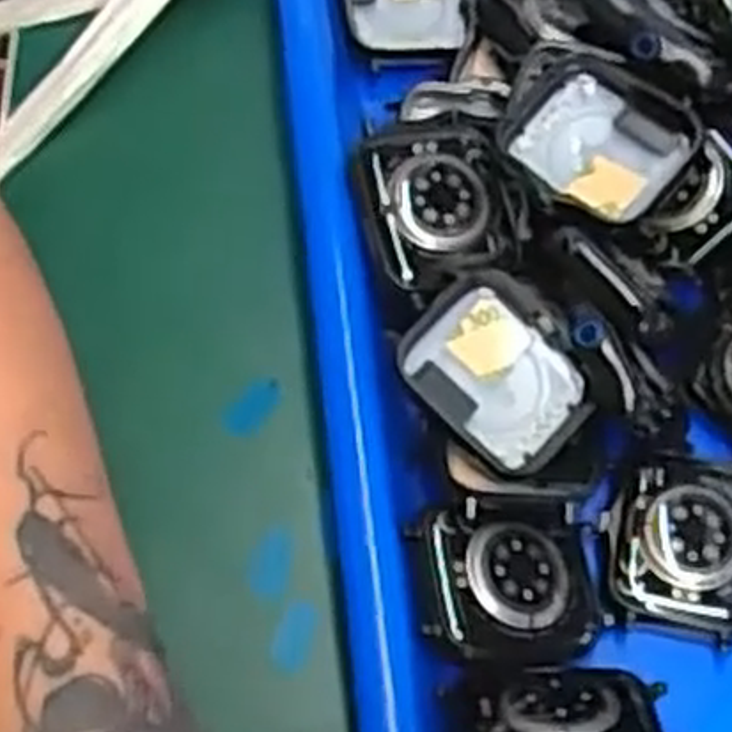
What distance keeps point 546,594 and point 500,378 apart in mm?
52

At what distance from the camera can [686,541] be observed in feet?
0.979

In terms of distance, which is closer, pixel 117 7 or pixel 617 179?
pixel 617 179

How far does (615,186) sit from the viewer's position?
317 millimetres

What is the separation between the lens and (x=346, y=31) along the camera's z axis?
0.364 meters

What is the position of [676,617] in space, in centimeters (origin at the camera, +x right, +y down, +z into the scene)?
(7.1, 5.8, 29.7)

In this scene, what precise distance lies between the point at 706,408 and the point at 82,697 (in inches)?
6.63

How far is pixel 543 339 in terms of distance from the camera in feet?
1.005

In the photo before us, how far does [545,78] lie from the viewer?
32.8cm

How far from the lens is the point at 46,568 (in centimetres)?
23.2

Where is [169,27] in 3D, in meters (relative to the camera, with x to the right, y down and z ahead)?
(-0.055, -0.095, 0.374)

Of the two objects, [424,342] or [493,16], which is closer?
[424,342]

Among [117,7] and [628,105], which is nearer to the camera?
[628,105]

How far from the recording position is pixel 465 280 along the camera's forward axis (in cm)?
30.3

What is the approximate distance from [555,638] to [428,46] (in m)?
0.168

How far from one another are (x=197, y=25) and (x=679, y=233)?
0.150 metres

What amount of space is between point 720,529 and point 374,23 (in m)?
0.168

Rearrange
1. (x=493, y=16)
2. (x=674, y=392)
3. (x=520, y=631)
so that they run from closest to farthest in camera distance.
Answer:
(x=520, y=631) → (x=674, y=392) → (x=493, y=16)

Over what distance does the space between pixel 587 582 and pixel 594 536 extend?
0.011 metres

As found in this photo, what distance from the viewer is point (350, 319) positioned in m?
0.302

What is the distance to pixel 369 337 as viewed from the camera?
29.9 centimetres

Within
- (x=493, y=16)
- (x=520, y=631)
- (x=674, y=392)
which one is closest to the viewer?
(x=520, y=631)

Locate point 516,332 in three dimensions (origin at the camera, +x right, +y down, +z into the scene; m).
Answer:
(0.035, -0.008, 0.307)
